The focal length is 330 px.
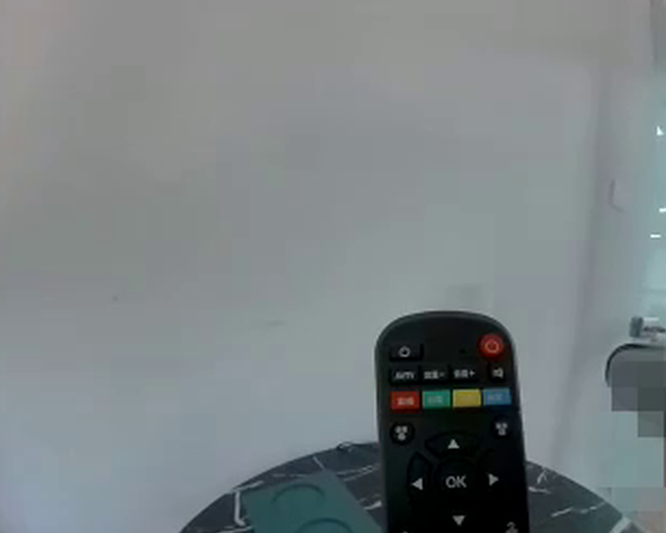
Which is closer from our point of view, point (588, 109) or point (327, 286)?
point (327, 286)

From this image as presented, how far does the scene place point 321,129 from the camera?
64.7 cm

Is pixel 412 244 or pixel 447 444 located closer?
pixel 447 444

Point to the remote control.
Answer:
(451, 477)

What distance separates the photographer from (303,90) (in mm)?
640

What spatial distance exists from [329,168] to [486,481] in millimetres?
630

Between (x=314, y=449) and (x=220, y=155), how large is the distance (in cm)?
58.5

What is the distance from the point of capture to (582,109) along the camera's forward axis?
75.8 cm

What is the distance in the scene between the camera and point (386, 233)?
2.208 ft

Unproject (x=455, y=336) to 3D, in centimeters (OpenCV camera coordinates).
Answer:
(3.7, 2.1, 9.6)

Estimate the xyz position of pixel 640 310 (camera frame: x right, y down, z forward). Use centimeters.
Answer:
(95.1, 6.8, 74.3)

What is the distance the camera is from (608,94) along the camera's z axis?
77.6 centimetres

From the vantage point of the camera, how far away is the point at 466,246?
2.315 feet

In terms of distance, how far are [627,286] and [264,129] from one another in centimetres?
103.8

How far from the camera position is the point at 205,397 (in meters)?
0.61

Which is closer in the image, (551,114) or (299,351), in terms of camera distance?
(299,351)

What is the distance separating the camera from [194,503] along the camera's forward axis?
0.60m

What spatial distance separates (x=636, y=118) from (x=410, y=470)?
1.26 meters
